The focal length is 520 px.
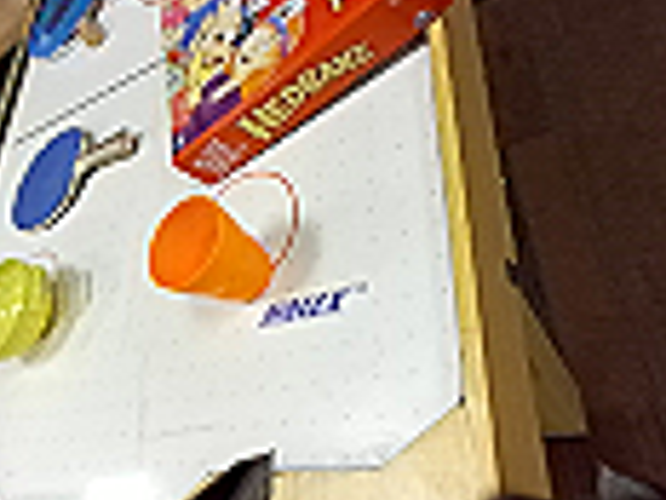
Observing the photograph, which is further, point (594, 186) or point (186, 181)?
point (594, 186)

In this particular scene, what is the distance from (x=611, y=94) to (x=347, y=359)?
1.054m

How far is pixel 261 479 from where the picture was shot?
11.5 cm

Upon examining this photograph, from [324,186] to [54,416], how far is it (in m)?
0.365

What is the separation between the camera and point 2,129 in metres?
0.902

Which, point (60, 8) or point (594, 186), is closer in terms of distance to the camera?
point (60, 8)

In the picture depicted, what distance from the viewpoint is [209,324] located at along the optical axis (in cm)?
45.3

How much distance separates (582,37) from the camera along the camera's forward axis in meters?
1.211

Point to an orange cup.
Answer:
[209,250]

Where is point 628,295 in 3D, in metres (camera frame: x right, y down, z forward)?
(0.556, 0.087, 0.952)

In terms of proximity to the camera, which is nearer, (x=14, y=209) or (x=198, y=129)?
(x=198, y=129)

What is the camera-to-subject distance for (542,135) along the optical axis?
1.180 m

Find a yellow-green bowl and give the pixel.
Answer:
(8, 307)

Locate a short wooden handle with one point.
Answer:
[111,152]

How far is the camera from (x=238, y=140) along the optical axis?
1.548 ft

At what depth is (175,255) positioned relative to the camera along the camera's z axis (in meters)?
0.421

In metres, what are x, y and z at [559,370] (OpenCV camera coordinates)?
(0.329, 0.176, 0.739)

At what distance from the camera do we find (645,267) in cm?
95.3

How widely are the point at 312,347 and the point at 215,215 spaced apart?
13.1cm

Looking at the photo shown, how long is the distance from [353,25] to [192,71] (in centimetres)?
19.9
